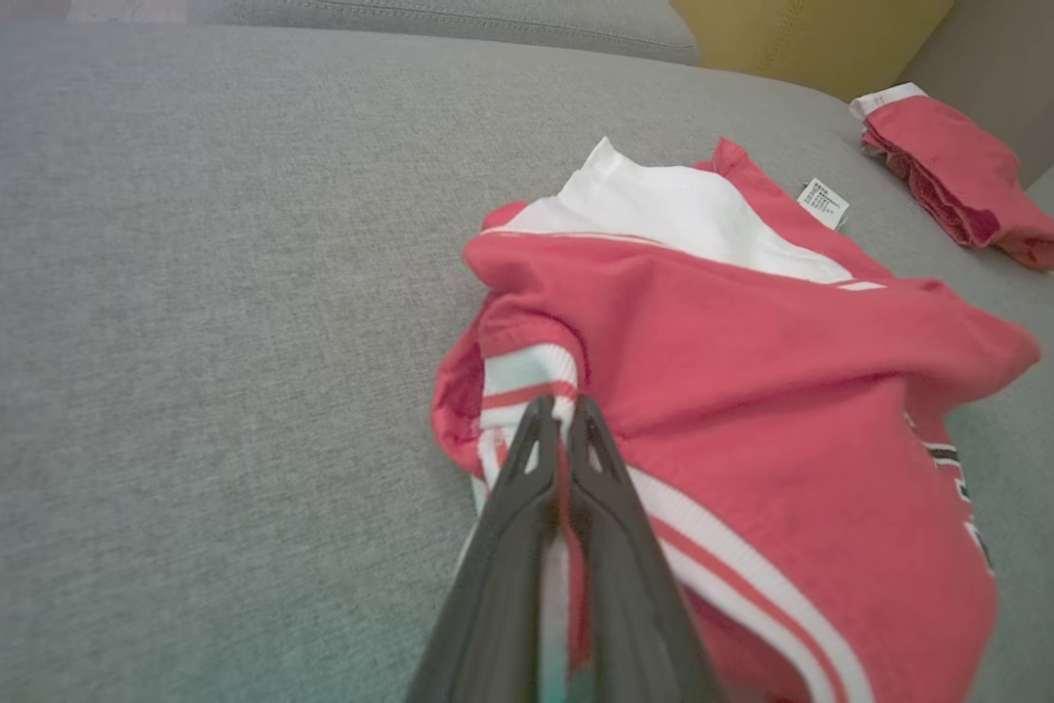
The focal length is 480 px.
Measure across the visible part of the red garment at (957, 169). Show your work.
Real size ≈ 18.0 cm
Endpoints: (895, 102), (1051, 270)
Apparent size = √((1051 - 895)² + (270 - 102)²) = 229 px
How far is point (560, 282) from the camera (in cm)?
11.8
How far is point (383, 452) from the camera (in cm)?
12.7
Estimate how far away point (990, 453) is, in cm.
21.5
